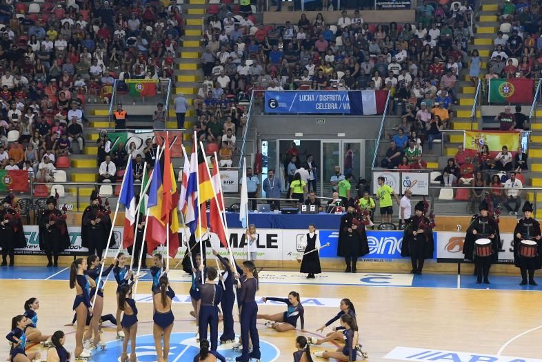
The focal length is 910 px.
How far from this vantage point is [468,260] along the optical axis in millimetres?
27130

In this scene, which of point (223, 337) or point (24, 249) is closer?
point (223, 337)

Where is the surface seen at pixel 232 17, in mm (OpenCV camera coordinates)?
(-1660, -7088, 39689)

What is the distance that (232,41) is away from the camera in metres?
38.8

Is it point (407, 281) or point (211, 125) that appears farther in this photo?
point (211, 125)

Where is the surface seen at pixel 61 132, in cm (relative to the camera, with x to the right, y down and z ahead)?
(-780, -180, 3405)

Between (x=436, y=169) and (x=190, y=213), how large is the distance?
13.0 m

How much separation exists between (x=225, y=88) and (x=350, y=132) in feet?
17.8

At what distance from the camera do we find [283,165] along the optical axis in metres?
34.4

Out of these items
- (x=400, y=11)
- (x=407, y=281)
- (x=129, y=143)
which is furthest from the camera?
(x=400, y=11)

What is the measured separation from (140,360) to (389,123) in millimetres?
17896

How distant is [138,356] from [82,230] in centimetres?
1093

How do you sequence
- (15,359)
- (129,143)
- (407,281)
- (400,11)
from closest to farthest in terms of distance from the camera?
(15,359) → (407,281) → (129,143) → (400,11)

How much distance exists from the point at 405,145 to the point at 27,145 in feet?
44.2

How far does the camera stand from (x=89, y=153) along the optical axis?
3408 centimetres

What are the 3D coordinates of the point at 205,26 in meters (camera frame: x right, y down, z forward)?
(-2.91, -6.83, 40.43)

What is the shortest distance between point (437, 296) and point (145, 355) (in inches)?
361

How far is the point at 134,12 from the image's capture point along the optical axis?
131 feet

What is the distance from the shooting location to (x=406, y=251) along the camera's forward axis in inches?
1082

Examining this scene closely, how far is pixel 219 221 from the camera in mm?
19675

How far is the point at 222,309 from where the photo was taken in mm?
18736

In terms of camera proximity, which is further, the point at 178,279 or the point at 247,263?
the point at 178,279

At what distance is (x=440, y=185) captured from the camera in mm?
28071
